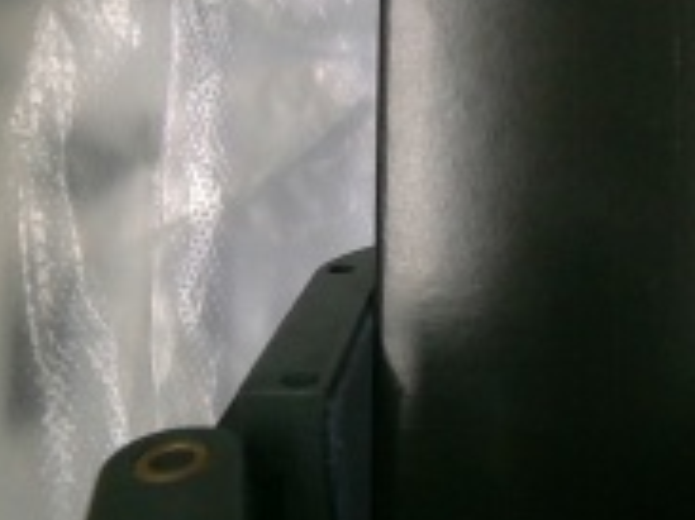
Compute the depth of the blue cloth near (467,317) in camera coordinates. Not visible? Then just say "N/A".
N/A
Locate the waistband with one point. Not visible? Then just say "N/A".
N/A
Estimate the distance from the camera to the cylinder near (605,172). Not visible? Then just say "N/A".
7.9 cm
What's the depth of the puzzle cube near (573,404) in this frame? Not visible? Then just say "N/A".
N/A
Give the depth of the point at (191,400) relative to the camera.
14.5 cm
